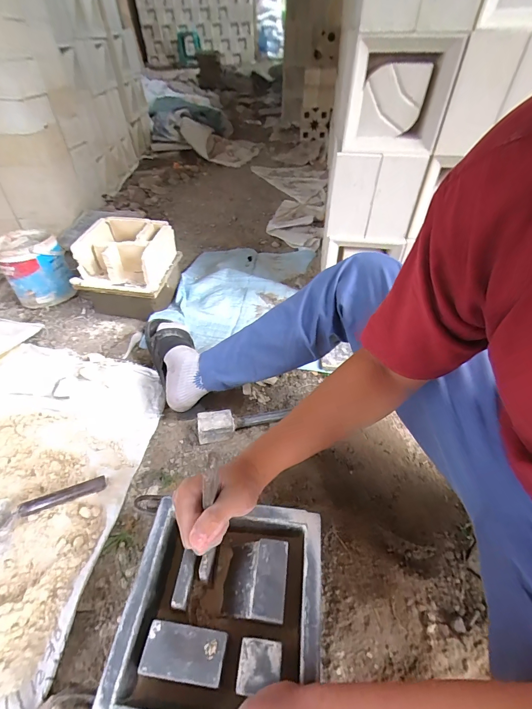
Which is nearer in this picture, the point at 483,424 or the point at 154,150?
the point at 483,424

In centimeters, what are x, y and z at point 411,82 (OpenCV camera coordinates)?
(31.0, -58.1, 71.7)

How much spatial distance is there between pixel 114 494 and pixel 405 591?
1.710 feet

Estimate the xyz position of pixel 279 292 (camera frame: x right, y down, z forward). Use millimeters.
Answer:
(43, -202, 1103)

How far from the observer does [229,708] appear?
1.349 ft

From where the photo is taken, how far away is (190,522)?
32.0 cm

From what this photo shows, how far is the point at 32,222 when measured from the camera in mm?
1329

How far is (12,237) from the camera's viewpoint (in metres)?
1.008

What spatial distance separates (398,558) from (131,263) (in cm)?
96.4

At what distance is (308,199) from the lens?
174.8cm

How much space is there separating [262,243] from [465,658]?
4.284 feet

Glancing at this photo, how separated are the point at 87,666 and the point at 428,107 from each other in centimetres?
118.8

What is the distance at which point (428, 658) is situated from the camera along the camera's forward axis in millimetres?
469

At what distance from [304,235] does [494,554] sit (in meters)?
1.234

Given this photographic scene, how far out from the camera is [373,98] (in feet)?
2.445

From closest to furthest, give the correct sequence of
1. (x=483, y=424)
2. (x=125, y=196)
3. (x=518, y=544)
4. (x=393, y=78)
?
(x=518, y=544), (x=483, y=424), (x=393, y=78), (x=125, y=196)

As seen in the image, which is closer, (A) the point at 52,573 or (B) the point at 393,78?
(A) the point at 52,573

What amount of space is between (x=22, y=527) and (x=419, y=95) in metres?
1.165

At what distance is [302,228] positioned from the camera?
4.703ft

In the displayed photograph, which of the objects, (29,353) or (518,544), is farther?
(29,353)

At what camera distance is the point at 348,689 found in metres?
0.311

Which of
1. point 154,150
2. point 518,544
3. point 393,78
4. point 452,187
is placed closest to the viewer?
point 452,187

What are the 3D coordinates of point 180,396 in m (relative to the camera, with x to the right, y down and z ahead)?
(-0.186, 0.092, 0.729)
